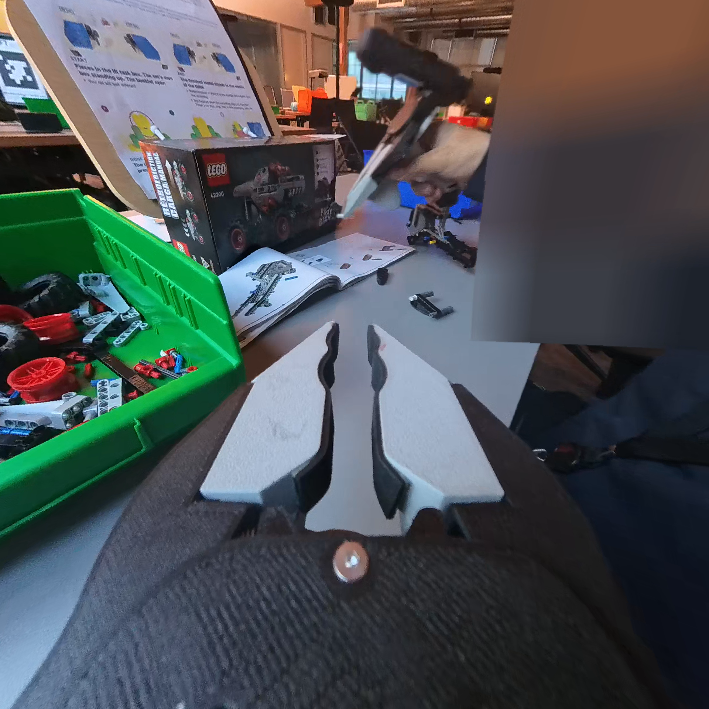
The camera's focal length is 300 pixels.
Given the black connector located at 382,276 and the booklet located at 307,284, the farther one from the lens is the black connector.
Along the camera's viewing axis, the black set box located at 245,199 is 36.9 cm out.
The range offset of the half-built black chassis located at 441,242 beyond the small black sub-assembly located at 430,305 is 12.7 cm.
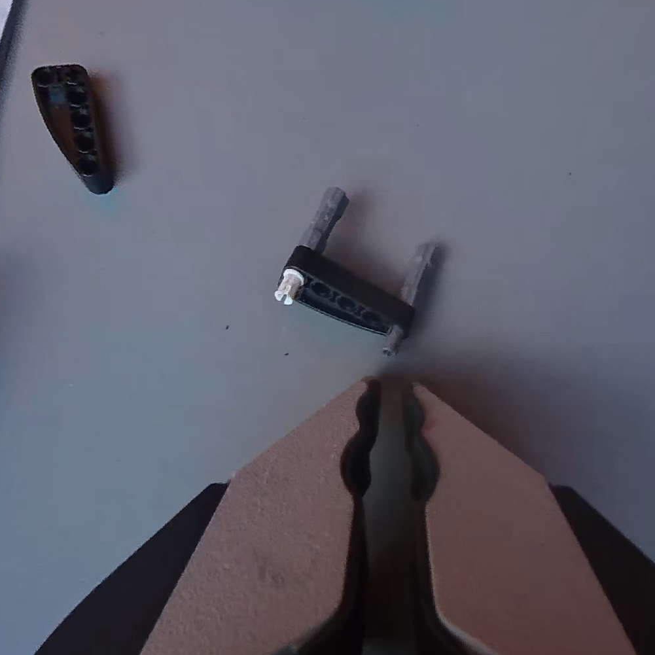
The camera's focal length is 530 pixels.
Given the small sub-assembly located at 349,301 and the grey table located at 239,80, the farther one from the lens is the grey table.
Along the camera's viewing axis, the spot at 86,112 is 18.1 cm out.
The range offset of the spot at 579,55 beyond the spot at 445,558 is 13.9 cm.
